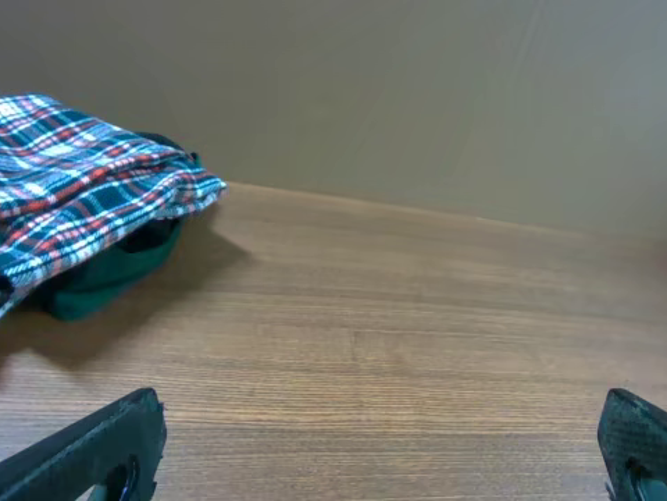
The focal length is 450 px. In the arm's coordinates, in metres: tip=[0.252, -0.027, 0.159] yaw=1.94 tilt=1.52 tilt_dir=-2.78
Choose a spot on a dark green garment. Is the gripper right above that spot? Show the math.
Dark green garment: at (114, 272)
Going straight down, the gripper lands: below the image
Offset right in the image ≈ -0.180 m
Offset up in the image ≈ 0.226 m
Image right, in the arm's axes = (cos(yaw), sin(yaw)) = (cos(1.94), sin(1.94)) = (-0.361, 0.933)
Image up, in the arm's axes = (-sin(yaw), cos(yaw)) = (-0.933, -0.361)
Move = offset right × image right + offset up × image up = -0.180 × (-0.361, 0.933) + 0.226 × (-0.933, -0.361) = (-0.146, -0.250) m
New position = tip + move = (0.252, -0.027) + (-0.146, -0.250) = (0.106, -0.277) m
Length of the move = √((-0.146)² + (-0.250)²) = 0.290 m
Lined up (within 0.02 m)? 0.290 ≥ 0.02, so no
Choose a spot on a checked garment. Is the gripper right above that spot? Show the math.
Checked garment: at (53, 167)
Going straight down, the gripper lands: below the image
Offset right in the image ≈ -0.264 m
Offset up in the image ≈ 0.296 m
Image right, in the arm's axes = (cos(yaw), sin(yaw)) = (cos(1.94), sin(1.94)) = (-0.361, 0.933)
Image up, in the arm's axes = (-sin(yaw), cos(yaw)) = (-0.933, -0.361)
Move = offset right × image right + offset up × image up = -0.264 × (-0.361, 0.933) + 0.296 × (-0.933, -0.361) = (-0.181, -0.353) m
New position = tip + move = (0.252, -0.027) + (-0.181, -0.353) = (0.071, -0.380) m
Length of the move = √((-0.181)² + (-0.353)²) = 0.397 m
Lined up (within 0.02 m)? 0.397 ≥ 0.02, so no
